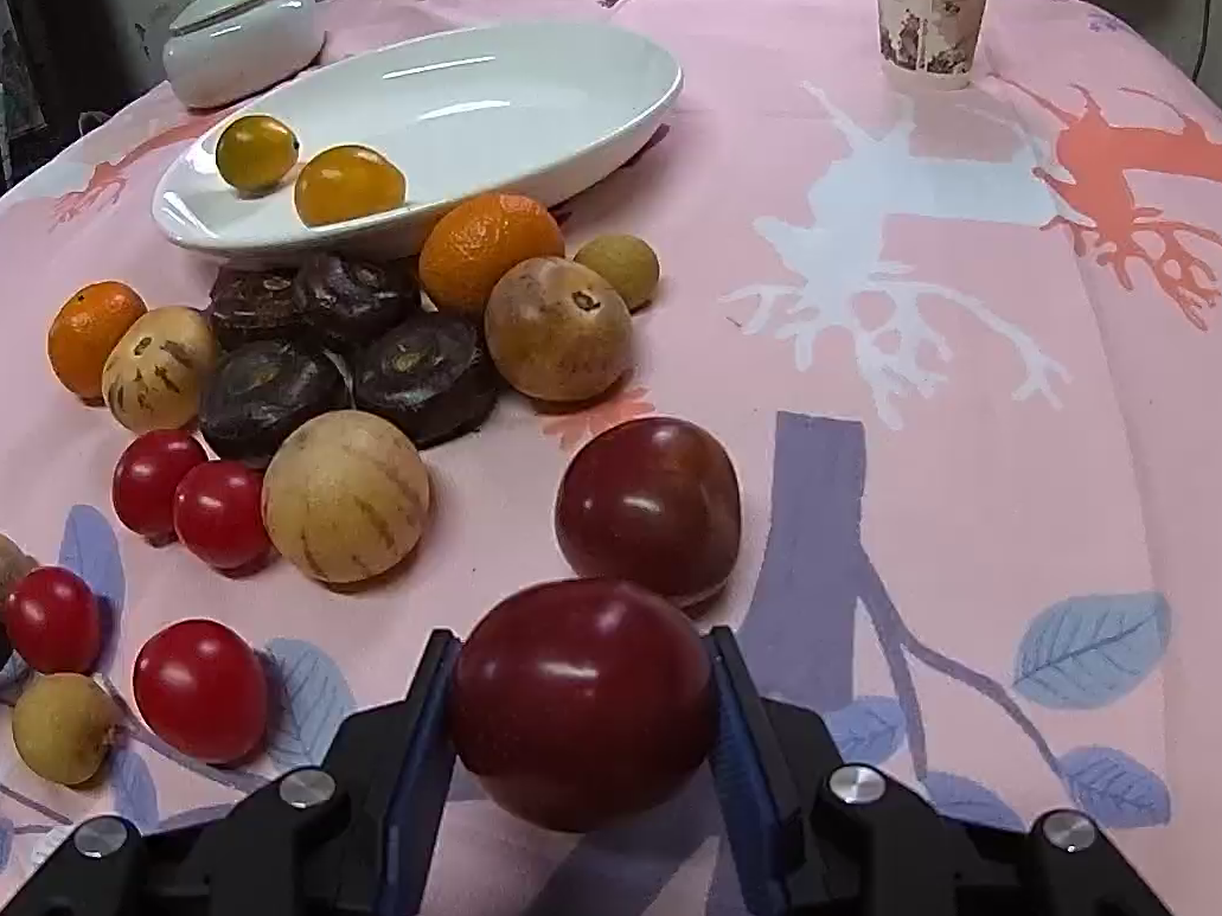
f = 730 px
From where the picture was taken, the white oval plate at [583, 107] is about 33.2 centimetres away.
The breadth of the dark red plum at [583, 698] is about 3.8 centimetres.
The distance between the lens and the dark red plum at [583, 698] is 9.4 centimetres.
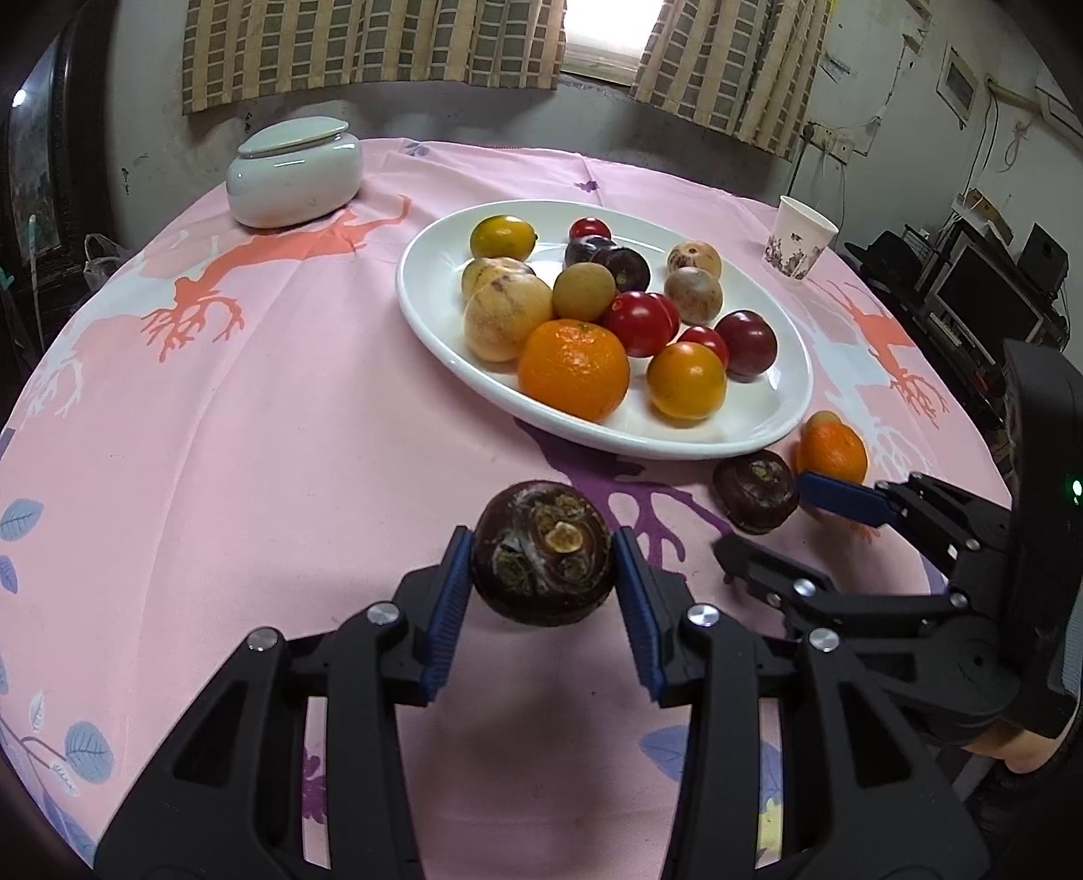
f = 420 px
From where the picture was taken, the dark purple mangosteen at [542, 552] is about 10.4 centimetres away.
The breadth of the dark purple mangosteen at [542, 552] is about 3.8 centimetres.
The distance between the lens and the white lidded jar at [294, 173] is 25.2 centimetres.
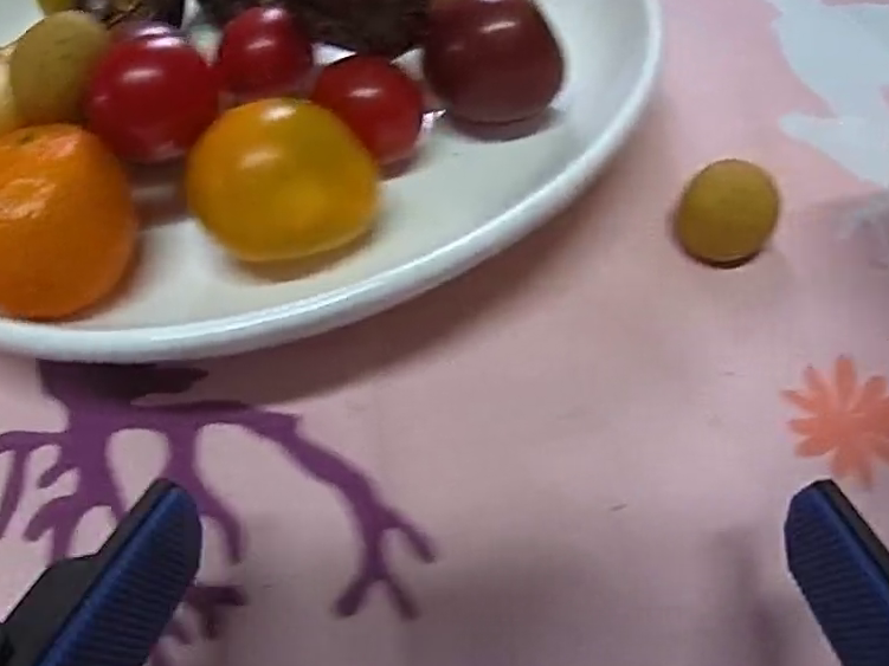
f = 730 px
From where the picture was taken, the dark red plum at [494, 51] is about 17.8 centimetres away.
The breadth of the yellow tomato at [281, 175] is about 3.9 centimetres.
The distance between the lens and the yellow tomato at [281, 175] is 14.8 centimetres.
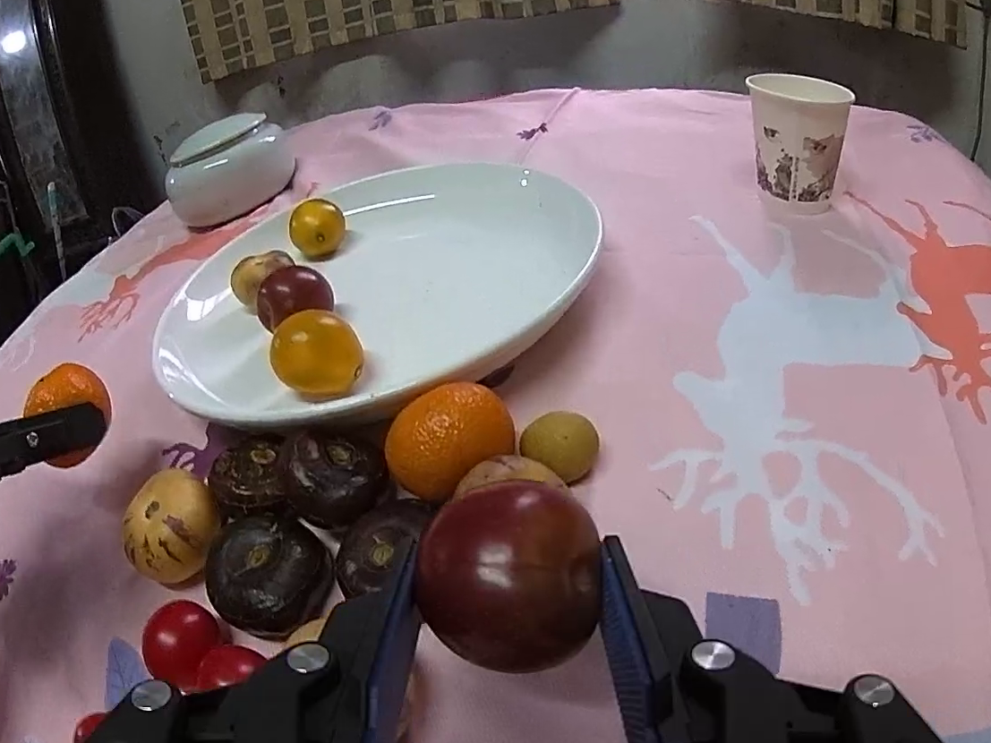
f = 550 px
From where the picture was taken, the round dark-red plum at [509, 575] is about 9.9 centimetres away.
The breadth of the round dark-red plum at [509, 575] is about 3.7 centimetres.
The distance between the lens and the mandarin at [65, 386] is 17.5 centimetres.
